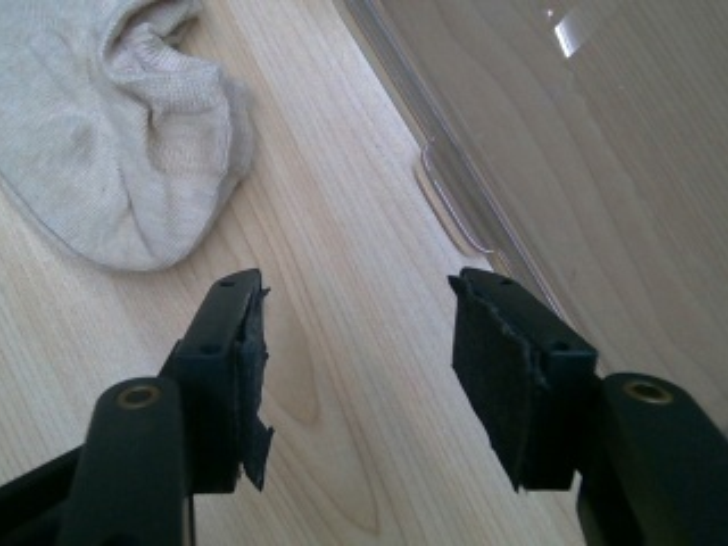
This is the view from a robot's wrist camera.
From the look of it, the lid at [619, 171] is 19 cm from the camera.
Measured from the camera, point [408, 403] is 16 cm away.
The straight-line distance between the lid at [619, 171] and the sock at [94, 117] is 19 cm.
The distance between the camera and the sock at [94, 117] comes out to 16 cm.
